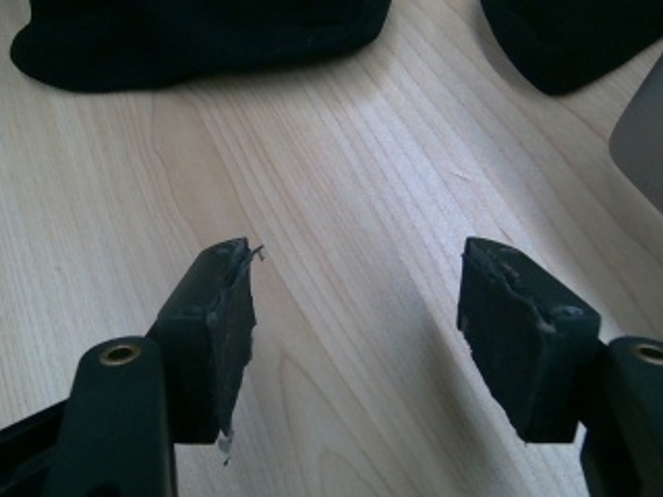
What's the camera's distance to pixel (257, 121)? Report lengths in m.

0.173 m

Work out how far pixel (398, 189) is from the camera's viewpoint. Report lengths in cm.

15.5 cm

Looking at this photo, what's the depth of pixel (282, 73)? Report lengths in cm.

17.9 cm

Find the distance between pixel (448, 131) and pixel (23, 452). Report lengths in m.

0.147 m

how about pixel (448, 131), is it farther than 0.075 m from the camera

yes

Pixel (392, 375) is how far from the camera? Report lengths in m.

0.136 m

